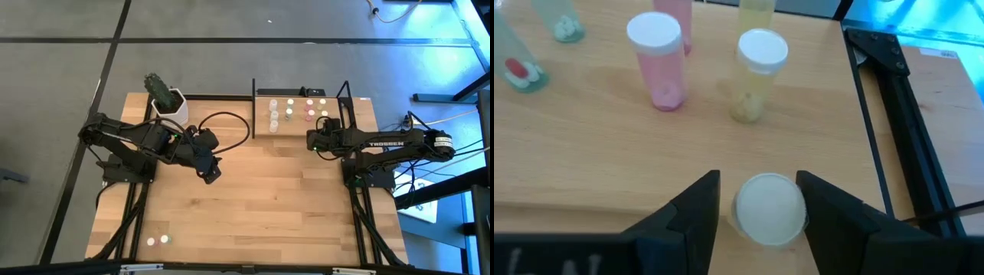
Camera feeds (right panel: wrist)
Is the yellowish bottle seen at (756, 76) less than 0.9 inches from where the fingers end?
nope
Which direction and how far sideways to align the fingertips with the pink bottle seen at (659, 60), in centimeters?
Roughly 5.2 centimeters to the left.
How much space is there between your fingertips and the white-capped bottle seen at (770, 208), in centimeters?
I'd put it at 1.9 centimeters.
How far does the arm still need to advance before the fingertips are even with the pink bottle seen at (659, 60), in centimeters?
The pink bottle seen at (659, 60): 3.9 centimeters.
